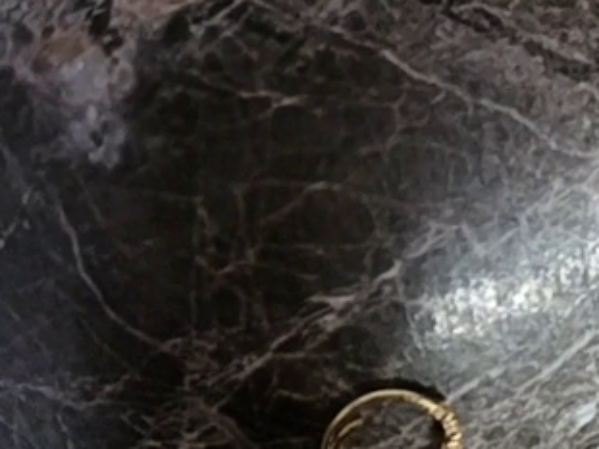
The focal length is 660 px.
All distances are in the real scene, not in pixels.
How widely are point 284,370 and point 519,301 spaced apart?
3.7 centimetres

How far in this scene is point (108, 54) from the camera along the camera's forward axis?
8.3cm

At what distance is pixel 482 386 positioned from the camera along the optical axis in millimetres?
103

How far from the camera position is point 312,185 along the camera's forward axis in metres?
0.091

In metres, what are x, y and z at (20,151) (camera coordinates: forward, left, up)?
(0.086, 0.039, 0.010)

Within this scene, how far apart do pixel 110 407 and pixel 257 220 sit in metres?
0.039

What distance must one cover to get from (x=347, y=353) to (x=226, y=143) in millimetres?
37

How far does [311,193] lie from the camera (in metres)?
0.091

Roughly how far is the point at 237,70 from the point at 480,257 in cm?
4.4

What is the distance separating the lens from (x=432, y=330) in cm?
9.9

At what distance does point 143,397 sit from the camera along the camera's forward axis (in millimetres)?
99

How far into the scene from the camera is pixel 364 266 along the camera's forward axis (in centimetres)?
9.5

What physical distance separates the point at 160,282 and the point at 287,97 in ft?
0.105

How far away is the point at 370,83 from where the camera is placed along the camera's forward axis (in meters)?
0.087

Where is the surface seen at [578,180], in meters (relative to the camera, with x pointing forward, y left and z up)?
(0.093, -0.042, 0.006)

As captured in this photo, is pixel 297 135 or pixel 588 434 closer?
pixel 297 135

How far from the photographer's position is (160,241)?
0.300 feet

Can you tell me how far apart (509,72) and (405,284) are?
0.111 ft

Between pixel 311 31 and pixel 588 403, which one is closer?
pixel 311 31

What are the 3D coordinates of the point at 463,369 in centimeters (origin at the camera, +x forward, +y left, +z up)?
(10.2, -2.6, -2.3)

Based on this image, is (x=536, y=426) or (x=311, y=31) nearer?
(x=311, y=31)
